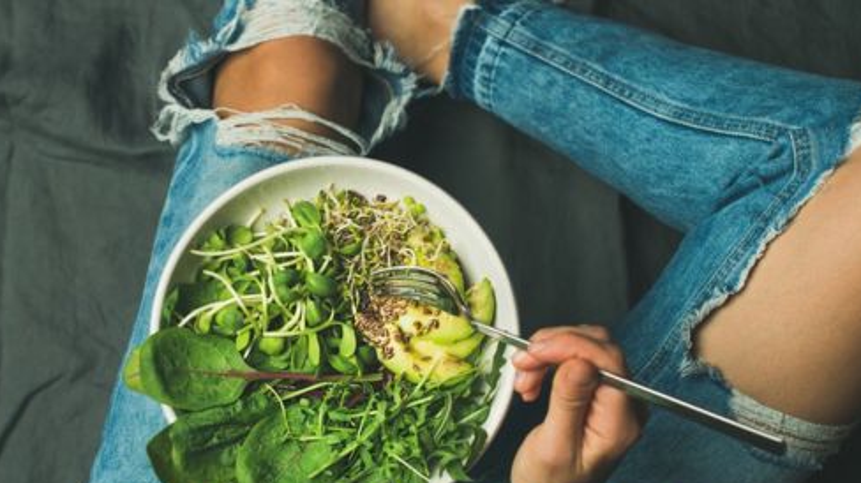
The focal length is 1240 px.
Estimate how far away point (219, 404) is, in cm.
57.0
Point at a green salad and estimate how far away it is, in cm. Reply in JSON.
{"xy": [314, 364], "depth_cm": 56.6}
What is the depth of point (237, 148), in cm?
70.2
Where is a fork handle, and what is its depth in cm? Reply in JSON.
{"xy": [662, 399], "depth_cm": 49.0}
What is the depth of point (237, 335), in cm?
57.9
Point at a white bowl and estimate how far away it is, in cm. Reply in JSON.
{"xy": [369, 185], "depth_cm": 60.8}
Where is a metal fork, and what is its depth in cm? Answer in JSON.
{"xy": [457, 305], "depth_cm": 57.8}
